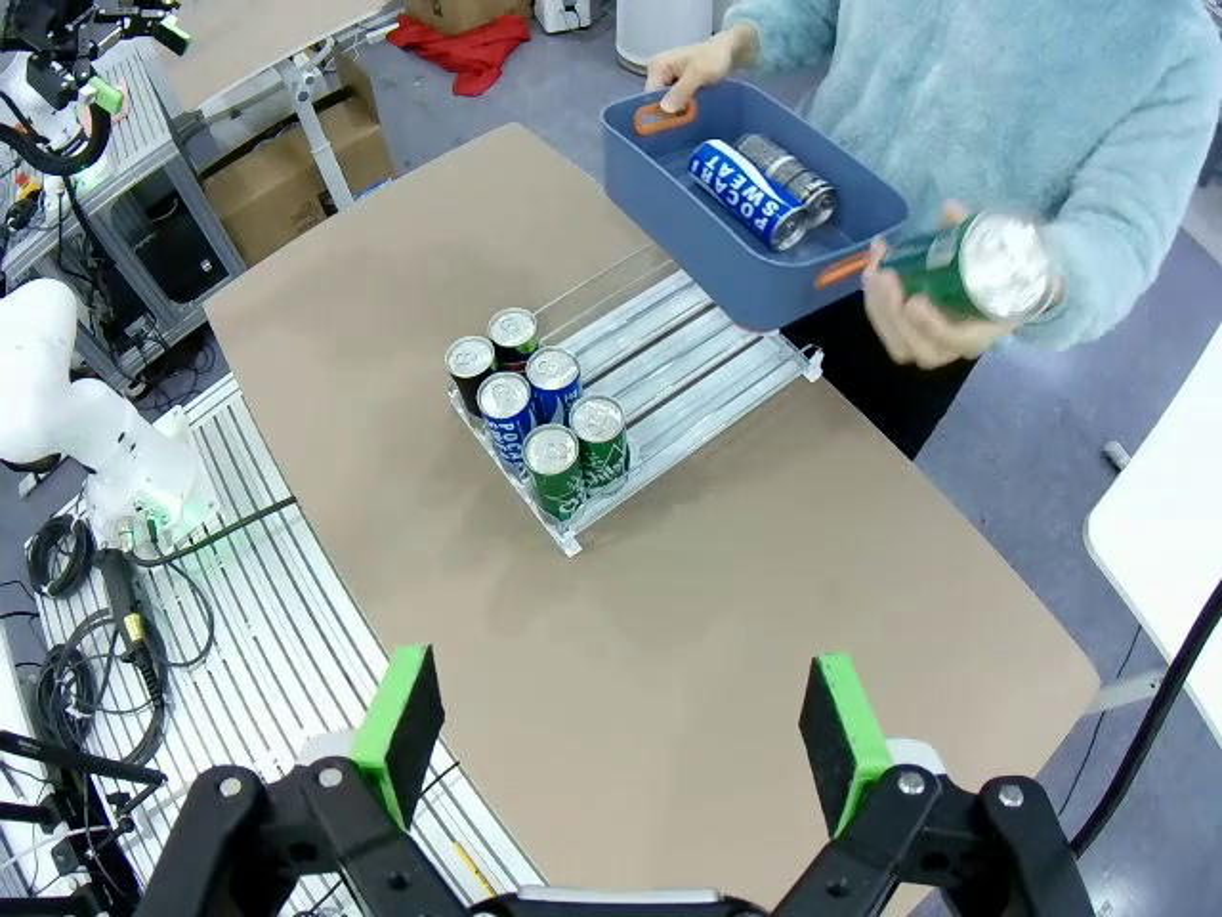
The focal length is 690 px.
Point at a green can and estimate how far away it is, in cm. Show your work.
Position in the image: (554, 453)
Opposite edges: (532, 478), (580, 468)
Span in pixels = √((580 − 532)² + (478 − 468)²) = 49 px
Actual span ≈ 4.6 cm
Distance = focal length × actual span / span in pixels = 690 × 4.6 / 49 = 64.8 cm
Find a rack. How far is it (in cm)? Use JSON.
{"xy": [655, 348], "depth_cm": 82.6}
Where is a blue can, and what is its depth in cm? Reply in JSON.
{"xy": [766, 209], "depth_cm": 61.6}
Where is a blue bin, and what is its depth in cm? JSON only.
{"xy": [766, 287], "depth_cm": 56.7}
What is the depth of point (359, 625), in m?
0.827
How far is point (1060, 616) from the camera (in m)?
1.533
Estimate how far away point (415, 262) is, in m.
0.915
